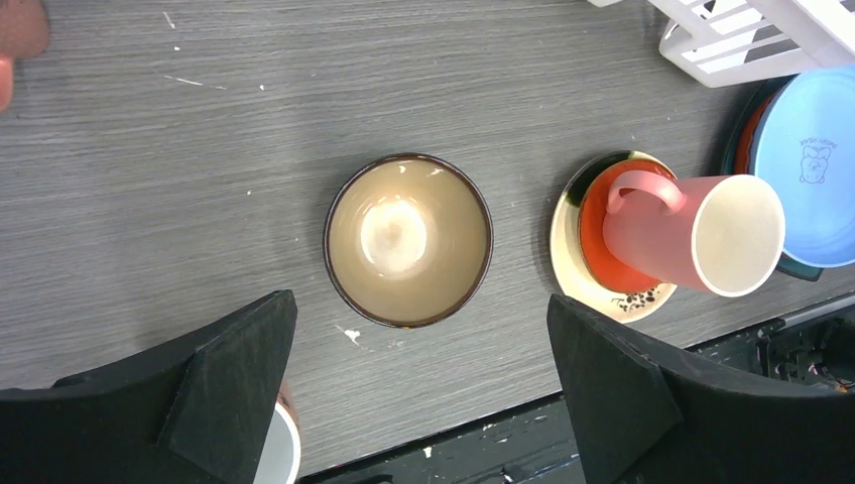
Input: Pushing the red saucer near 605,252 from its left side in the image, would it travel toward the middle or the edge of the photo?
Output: The edge.
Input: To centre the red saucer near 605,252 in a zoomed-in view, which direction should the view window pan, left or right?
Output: Right.
